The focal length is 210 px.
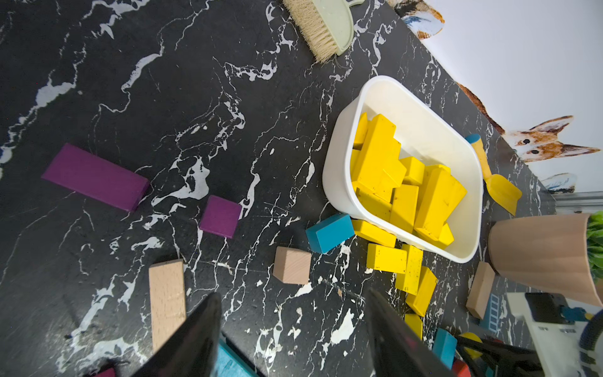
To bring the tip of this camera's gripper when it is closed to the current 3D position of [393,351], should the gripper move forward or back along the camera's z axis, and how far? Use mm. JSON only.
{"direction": "back", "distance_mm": 23}

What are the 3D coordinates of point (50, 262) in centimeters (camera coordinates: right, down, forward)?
(-18.3, 5.5, 15.7)

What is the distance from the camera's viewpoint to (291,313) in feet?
0.76

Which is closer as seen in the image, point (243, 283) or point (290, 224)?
point (243, 283)

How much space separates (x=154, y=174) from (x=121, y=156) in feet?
0.09

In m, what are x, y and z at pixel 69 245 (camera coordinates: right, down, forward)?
(-0.174, 0.045, 0.163)

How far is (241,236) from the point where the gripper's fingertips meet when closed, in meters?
0.14

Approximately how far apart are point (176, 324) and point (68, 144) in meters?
0.16

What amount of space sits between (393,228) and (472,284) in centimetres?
29.2

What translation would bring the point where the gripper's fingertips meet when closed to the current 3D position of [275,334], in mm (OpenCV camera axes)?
(-21, 98, 127)

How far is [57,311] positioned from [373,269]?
31.4 centimetres

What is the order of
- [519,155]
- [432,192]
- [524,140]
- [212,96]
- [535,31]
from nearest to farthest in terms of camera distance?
[212,96], [432,192], [535,31], [524,140], [519,155]

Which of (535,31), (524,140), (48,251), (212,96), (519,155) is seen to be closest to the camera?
(48,251)

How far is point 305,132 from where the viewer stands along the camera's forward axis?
10.55 inches

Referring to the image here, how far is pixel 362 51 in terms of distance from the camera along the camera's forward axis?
0.33 m

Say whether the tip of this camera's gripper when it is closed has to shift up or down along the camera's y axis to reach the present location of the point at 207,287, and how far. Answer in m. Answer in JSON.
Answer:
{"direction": "down", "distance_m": 0.041}

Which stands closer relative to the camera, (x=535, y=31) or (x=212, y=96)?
(x=212, y=96)

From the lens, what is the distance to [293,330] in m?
0.23

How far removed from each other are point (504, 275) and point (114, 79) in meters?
0.64

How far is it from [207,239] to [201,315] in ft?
0.46

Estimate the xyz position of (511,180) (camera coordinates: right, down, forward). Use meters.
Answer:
(0.511, -0.007, 0.498)

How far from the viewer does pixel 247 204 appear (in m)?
0.23

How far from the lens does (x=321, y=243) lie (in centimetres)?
23.0

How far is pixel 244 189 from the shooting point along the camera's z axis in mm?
226

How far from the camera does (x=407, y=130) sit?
0.31 meters

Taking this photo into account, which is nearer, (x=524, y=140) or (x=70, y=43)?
(x=70, y=43)

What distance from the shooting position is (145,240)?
184mm
